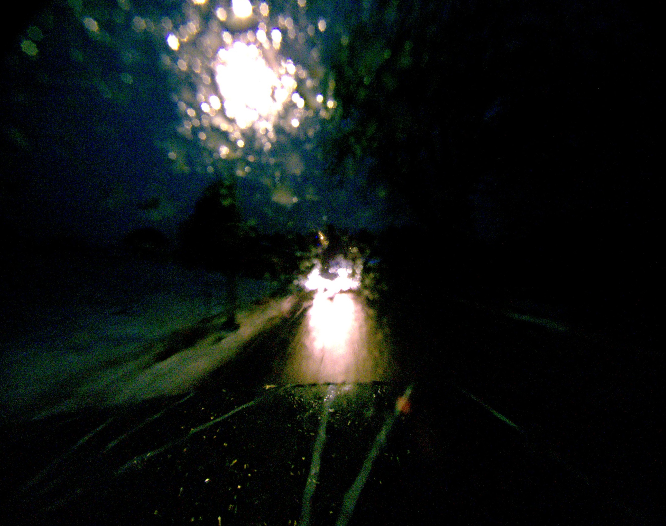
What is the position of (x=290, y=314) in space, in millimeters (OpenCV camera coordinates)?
(-1525, 1700, 8180)

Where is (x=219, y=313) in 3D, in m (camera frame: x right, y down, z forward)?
(-4.76, 2.00, 9.67)

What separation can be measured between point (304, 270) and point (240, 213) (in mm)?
18861

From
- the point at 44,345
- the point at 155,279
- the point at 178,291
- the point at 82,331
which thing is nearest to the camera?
the point at 44,345

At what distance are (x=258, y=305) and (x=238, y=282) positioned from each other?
13.4 meters

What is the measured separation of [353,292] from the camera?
13883 mm

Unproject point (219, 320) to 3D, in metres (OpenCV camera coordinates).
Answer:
(-3.94, 1.90, 8.06)

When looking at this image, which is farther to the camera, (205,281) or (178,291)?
(205,281)

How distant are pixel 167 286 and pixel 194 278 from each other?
6.00 meters

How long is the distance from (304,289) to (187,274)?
17.2 metres

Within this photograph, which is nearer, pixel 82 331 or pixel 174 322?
pixel 82 331

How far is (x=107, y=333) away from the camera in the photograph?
6889 mm

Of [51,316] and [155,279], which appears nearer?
[51,316]

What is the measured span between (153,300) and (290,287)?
26.1ft

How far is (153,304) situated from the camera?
35.7ft

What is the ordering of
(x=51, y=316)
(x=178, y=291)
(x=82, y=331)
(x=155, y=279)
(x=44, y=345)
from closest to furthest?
(x=44, y=345), (x=82, y=331), (x=51, y=316), (x=178, y=291), (x=155, y=279)

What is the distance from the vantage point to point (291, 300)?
36.8 ft

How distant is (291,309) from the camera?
892 centimetres

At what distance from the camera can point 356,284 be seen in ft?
62.5

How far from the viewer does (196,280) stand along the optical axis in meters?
21.4

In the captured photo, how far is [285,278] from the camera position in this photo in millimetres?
29639

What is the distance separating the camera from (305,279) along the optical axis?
27852 millimetres

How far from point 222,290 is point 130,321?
822 cm
